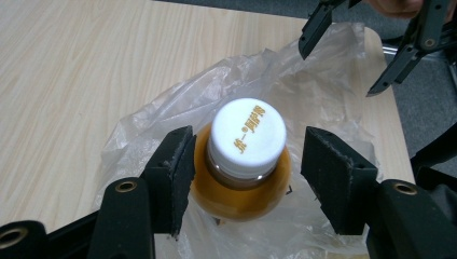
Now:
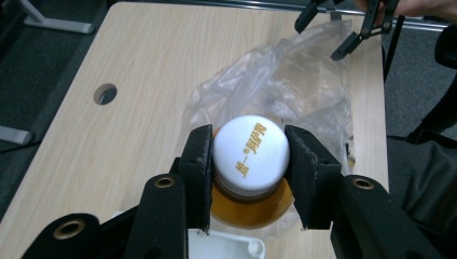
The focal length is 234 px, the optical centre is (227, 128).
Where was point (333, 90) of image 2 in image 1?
[338, 124]
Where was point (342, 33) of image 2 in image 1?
[353, 43]
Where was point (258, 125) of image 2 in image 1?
moved
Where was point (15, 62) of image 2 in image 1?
out of view
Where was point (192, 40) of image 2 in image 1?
[122, 46]
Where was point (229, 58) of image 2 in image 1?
[179, 75]
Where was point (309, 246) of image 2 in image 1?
out of view
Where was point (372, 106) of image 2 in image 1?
[391, 148]
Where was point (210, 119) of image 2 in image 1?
hidden
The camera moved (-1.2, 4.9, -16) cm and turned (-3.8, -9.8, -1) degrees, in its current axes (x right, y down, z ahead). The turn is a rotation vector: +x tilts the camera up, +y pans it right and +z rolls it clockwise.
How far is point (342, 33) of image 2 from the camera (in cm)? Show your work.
Same point in image 1: (353, 43)
Lens distortion: small
Corrected for the turn = (353, 43) rotated by (3.8, 9.8, 1) degrees = (417, 16)
Shift in x = 417 - 342 = 75 px
Pixels from centre = 417 - 227 = 190 px
Depth = (focal length * move right - pixels from centre * move ahead) / shift = (234 * (-1.2) - 190 * (-16)) / 75 = (-280.8 - (-3040)) / 75 = 2759.2 / 75 = 36.8 cm
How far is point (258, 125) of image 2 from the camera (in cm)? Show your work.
Same point in image 1: it moved, so can't triangulate
Estimated depth ~ 9.1 cm
